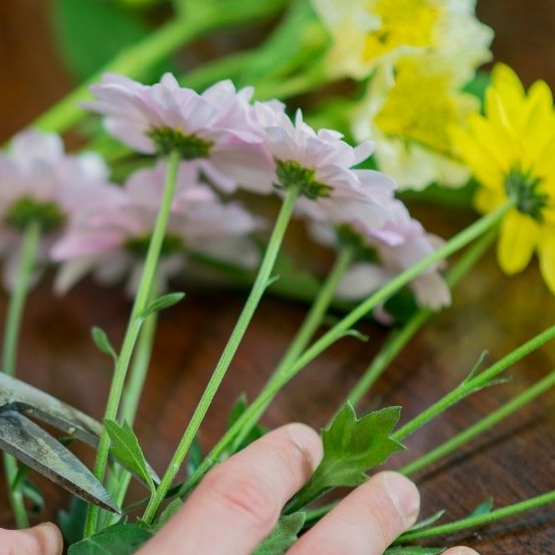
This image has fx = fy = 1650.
the flower @ (136, 227) max extent (mm): 77
the cut stem @ (134, 325) max extent (mm): 133
the flower @ (136, 227) distance from viewpoint (mm): 631
